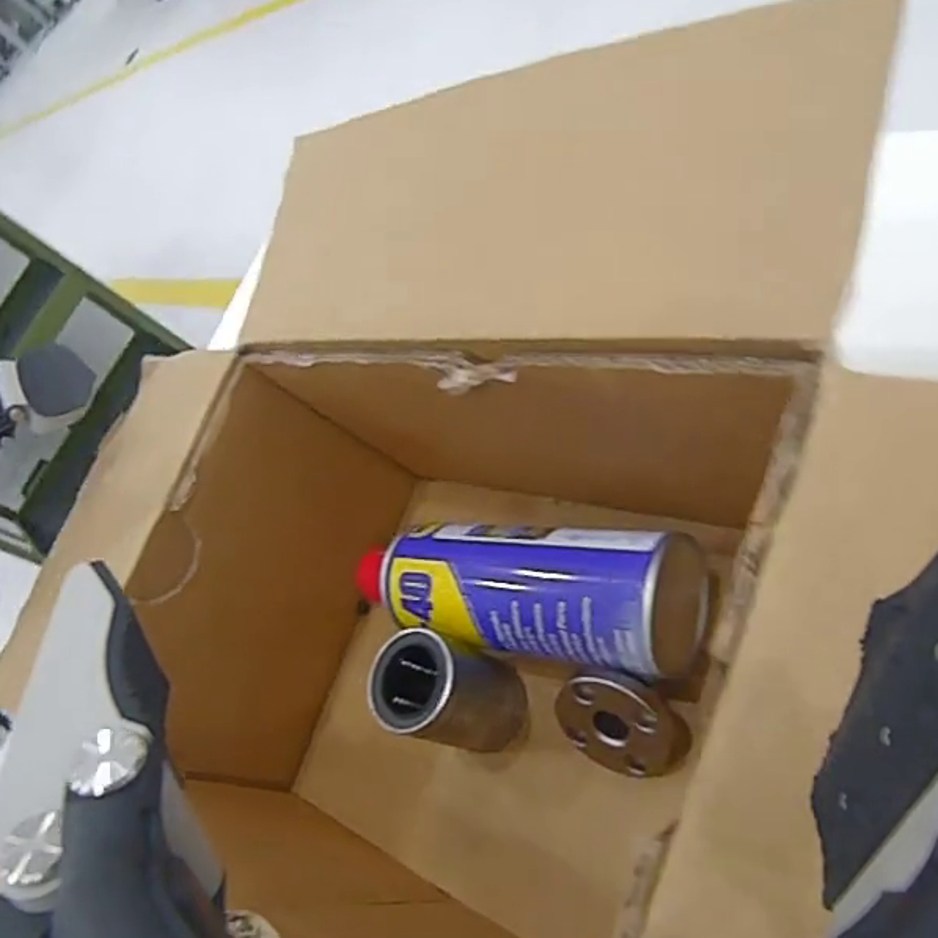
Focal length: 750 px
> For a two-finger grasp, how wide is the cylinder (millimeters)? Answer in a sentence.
I'd say 47 mm.
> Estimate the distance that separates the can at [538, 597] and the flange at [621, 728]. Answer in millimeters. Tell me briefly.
About 72 mm, straight-line.
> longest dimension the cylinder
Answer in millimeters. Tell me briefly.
Maybe 82 mm.
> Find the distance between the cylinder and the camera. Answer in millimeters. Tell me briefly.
346 mm.
